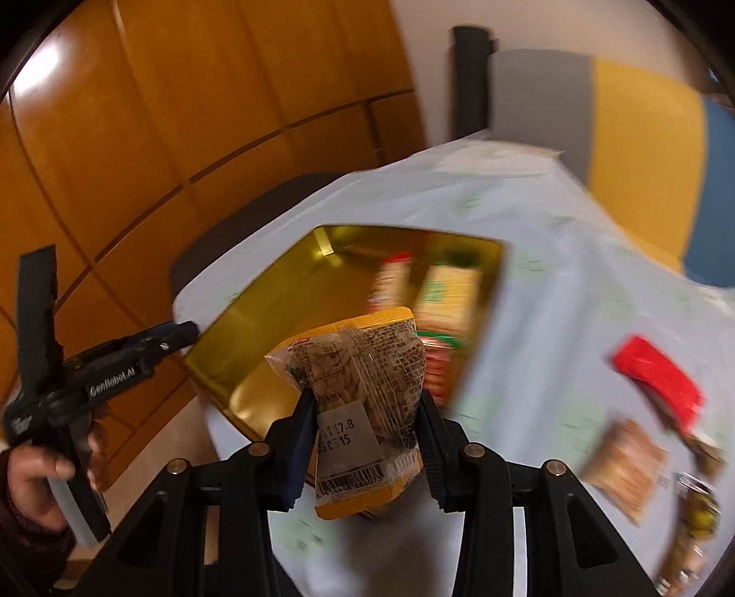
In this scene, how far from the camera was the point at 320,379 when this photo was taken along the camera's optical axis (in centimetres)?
10.8

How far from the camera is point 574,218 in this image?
1.085 ft

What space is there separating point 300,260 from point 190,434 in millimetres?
920

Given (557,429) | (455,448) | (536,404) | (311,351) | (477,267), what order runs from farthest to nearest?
(477,267) → (536,404) → (557,429) → (311,351) → (455,448)

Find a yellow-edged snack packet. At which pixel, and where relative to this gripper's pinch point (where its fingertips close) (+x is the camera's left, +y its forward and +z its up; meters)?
(363, 404), offset (0.002, -0.026, 0.005)

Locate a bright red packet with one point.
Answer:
(657, 381)

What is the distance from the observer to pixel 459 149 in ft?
2.20

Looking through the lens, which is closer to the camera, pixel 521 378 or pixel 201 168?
pixel 521 378

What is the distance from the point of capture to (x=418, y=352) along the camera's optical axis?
11.7cm

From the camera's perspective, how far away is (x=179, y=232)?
2.297ft

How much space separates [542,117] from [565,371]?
2.831 ft

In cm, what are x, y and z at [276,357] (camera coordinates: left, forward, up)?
(4.0, 12.1, -1.6)

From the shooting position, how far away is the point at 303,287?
391mm

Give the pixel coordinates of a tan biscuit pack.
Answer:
(625, 469)

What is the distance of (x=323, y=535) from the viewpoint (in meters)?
0.17

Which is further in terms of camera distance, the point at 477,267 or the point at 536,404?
the point at 477,267

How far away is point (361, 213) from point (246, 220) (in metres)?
0.36

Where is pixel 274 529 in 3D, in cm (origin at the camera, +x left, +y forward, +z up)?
(7.6, 18.0, -17.5)

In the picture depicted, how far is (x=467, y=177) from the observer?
496mm

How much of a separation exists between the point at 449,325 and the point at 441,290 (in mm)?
46
